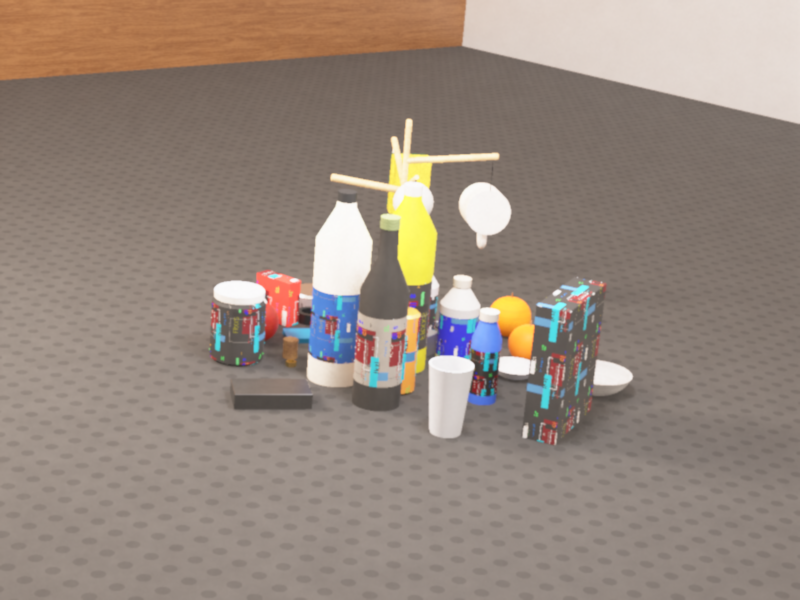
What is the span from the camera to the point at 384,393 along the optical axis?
93.18 inches

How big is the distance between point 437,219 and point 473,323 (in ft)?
3.103

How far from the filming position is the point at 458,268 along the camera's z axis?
10.280ft

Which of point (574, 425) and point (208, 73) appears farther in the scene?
point (208, 73)

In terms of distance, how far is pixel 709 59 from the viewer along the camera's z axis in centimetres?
518.1

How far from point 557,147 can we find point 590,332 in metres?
2.032

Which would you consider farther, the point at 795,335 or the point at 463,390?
the point at 795,335

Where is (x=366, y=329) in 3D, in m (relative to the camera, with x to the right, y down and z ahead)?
(-0.051, 0.045, 2.341)

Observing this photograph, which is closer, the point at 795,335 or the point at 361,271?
the point at 361,271

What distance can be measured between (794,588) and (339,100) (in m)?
3.033

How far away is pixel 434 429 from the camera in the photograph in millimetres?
2300

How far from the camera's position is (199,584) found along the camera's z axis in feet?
5.975

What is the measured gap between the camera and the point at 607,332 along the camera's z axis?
2.824 meters

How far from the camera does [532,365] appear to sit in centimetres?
228.5

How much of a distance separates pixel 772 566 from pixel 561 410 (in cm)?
43.3

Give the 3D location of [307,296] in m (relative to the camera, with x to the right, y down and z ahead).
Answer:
(-0.167, -0.006, 2.774)

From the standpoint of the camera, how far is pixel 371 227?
11.073 ft
